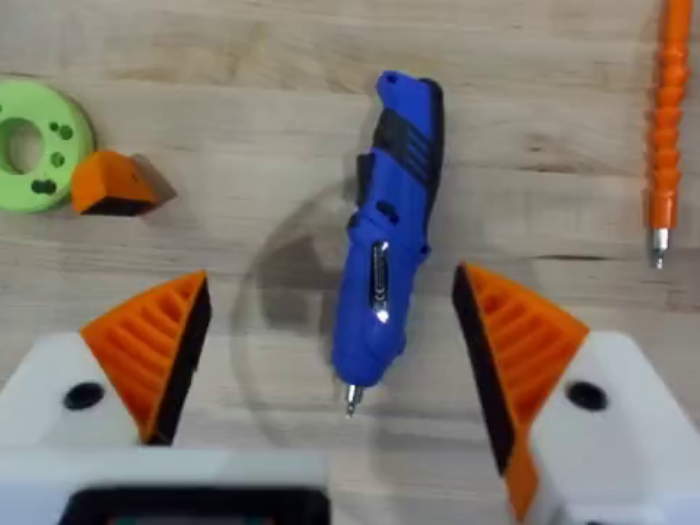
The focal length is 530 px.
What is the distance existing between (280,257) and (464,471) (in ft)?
0.676

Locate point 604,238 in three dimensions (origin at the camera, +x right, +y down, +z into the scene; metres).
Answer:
(0.180, -0.017, 0.390)

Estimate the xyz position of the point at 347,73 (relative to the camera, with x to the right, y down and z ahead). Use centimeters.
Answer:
(-0.2, -13.3, 37.3)

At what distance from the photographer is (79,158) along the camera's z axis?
0.350 m

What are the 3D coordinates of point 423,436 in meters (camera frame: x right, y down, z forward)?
(0.053, 0.127, 0.393)

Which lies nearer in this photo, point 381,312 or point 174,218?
point 381,312

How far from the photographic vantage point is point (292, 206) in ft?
1.236

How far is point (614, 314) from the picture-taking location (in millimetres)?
394

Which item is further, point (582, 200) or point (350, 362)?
point (582, 200)

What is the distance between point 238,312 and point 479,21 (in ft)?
0.874

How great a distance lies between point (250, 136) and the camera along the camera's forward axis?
372 millimetres

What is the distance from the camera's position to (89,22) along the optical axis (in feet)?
1.184

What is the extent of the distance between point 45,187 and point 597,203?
0.382 meters

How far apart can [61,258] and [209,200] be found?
114 mm

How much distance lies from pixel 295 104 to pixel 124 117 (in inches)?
4.75

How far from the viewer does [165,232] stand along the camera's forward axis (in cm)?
37.3

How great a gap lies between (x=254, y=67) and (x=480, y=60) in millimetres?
158

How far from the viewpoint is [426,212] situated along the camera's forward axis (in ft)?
1.147

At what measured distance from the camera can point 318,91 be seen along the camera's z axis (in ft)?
1.222

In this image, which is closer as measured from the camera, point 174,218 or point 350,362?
point 350,362

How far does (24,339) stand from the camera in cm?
37.3
